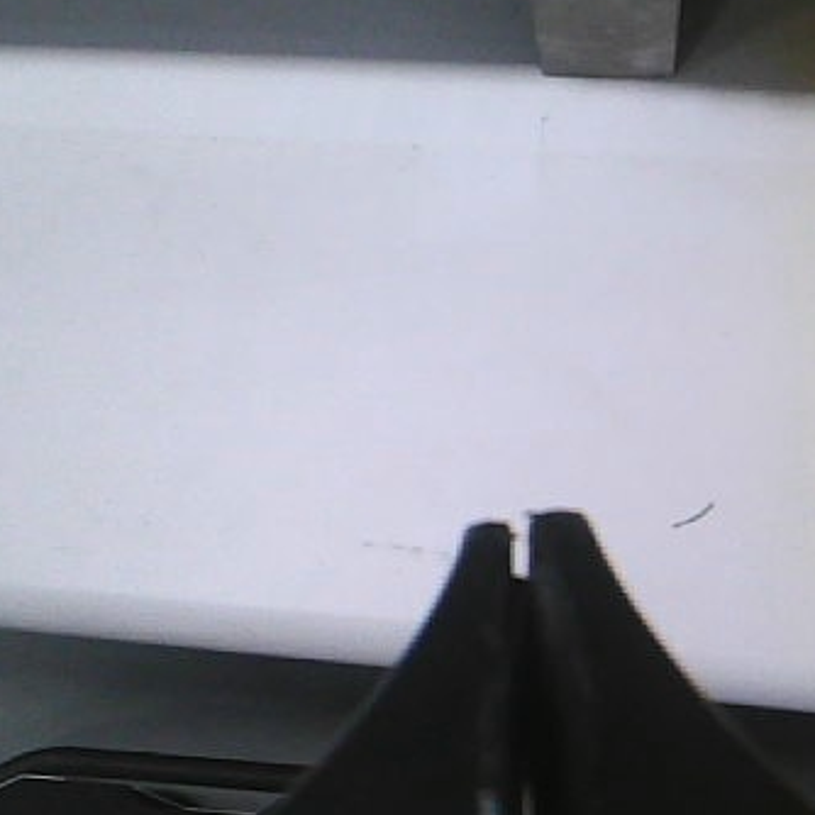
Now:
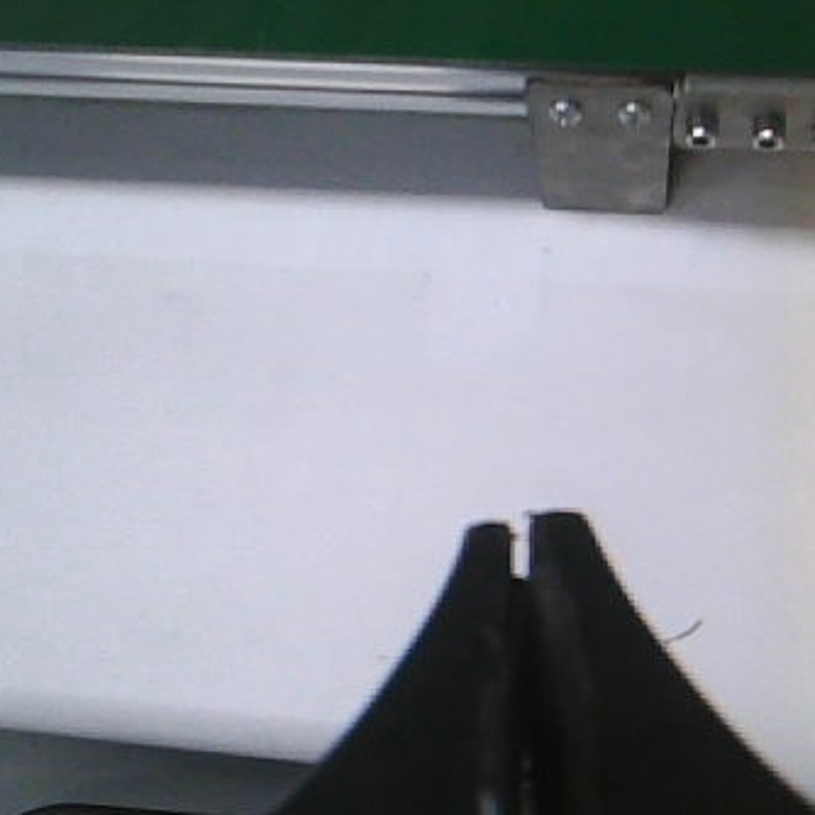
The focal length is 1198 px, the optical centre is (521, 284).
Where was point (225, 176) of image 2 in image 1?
[197, 44]
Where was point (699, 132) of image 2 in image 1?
out of view
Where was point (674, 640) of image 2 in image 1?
[687, 525]
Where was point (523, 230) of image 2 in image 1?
[520, 98]
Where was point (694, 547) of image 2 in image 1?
[706, 431]
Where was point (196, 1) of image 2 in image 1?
out of view
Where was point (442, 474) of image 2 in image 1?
[434, 357]
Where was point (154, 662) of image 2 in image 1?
[125, 556]
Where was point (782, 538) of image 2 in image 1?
[801, 419]
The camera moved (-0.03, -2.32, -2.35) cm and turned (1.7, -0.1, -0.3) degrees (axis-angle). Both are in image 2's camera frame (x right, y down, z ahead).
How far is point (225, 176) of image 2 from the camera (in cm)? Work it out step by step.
Same point in image 1: (197, 44)
Lens distortion: small
Without the rotation = (197, 44) rotated by (-1.7, 0.1, 0.3) degrees = (202, 79)
Shift in y = 79 - 176 = -97 px
Pixels from centre = 79 - 284 = -205 px
Depth = (focal length * move down - pixels from centre * move ahead) / shift = (1198 * (-2.32) - (-205) * (-2.35)) / (-97) = (-2779.36 - 481.75) / (-97) = -3261.11 / (-97) = 33.6 cm
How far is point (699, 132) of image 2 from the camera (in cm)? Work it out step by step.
Same point in image 1: out of view, so can't triangulate
Depth ~ 26.9 cm
